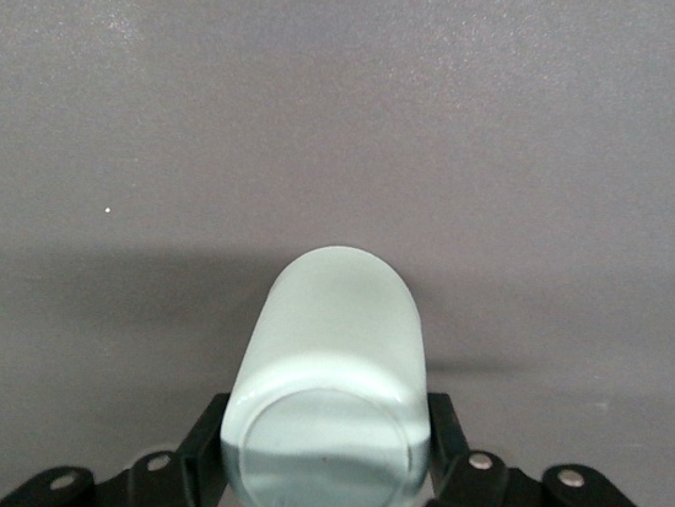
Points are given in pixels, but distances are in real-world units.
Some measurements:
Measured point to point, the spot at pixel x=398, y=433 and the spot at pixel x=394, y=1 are fifteen centimetres apart.
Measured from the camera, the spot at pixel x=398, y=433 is twelve centimetres away.
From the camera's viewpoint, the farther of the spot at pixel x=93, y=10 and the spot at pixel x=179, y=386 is the spot at pixel x=179, y=386.
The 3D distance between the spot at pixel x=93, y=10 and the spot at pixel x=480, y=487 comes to twenty-one centimetres.
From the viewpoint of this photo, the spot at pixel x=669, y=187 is eighteen centimetres away.
